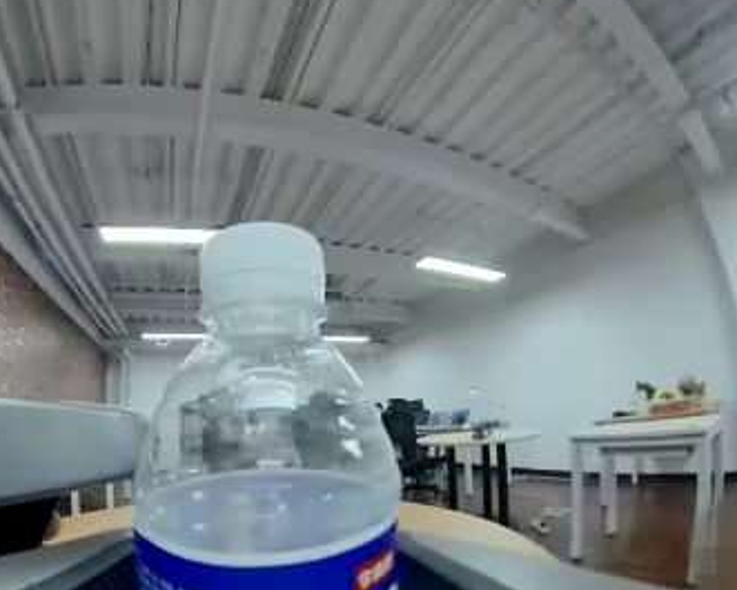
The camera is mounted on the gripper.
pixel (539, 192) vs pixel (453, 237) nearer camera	pixel (539, 192)
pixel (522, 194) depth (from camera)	3.01 m
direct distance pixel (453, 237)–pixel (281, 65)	2.70 m
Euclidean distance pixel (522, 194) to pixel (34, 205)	3.77 m
